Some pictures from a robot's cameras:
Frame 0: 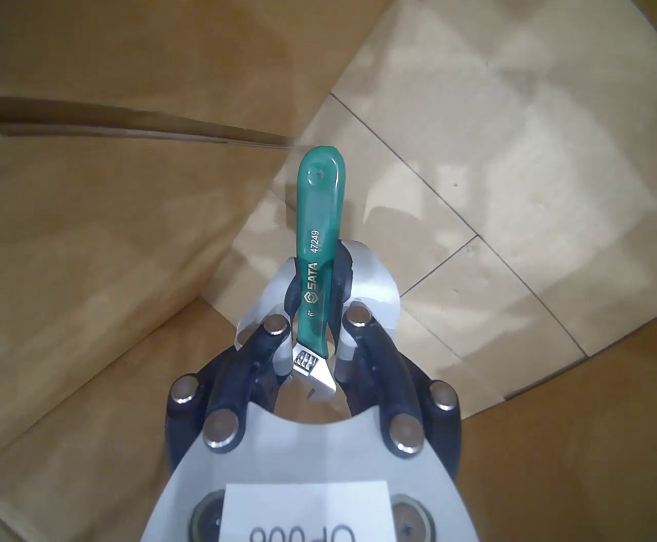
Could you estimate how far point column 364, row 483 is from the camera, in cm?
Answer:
6.7 cm.
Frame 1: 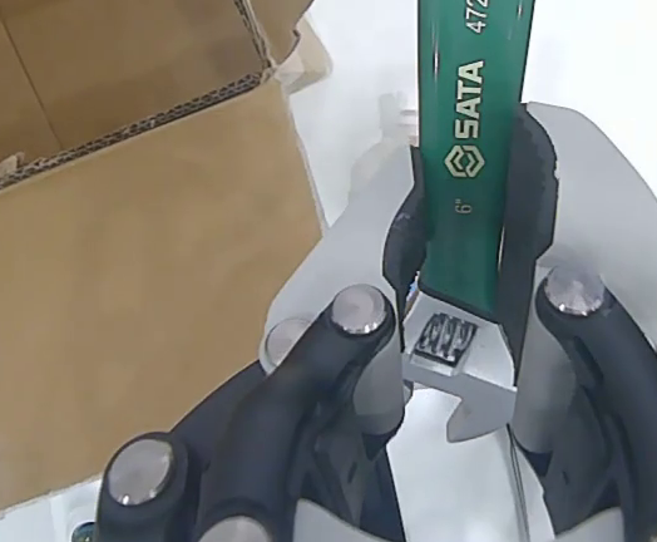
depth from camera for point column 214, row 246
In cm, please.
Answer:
About 23.8 cm from the camera.
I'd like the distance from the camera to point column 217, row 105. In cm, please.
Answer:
Roughly 24.2 cm from the viewpoint.
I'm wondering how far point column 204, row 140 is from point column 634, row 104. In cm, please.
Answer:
They're about 28.3 cm apart.
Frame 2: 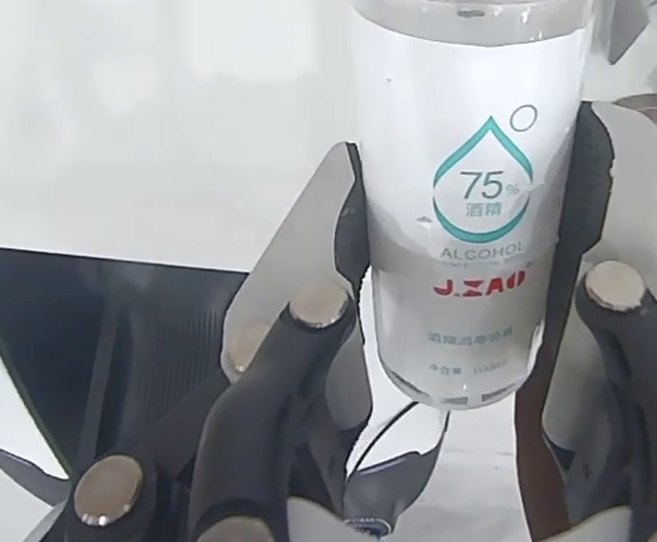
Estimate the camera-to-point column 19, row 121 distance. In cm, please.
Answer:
18.1 cm from the camera.
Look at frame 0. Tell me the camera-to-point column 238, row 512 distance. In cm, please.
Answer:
6.2 cm, roughly.
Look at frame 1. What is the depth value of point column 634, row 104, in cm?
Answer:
Maybe 36.3 cm.
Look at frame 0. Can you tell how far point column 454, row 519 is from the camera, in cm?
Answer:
It's roughly 6.2 cm from the lens.
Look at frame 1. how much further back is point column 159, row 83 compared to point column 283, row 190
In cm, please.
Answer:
Roughly 17.9 cm.
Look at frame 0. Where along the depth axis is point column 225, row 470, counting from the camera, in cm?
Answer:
7.0 cm, roughly.
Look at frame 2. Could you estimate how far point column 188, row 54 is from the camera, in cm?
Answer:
15.5 cm, roughly.
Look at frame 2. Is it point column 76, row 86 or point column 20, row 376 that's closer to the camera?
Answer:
I'd say point column 76, row 86.
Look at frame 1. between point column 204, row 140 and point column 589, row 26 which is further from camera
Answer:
Probably point column 589, row 26.
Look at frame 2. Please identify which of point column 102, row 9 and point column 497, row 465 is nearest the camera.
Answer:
Point column 102, row 9 is the nearer one.
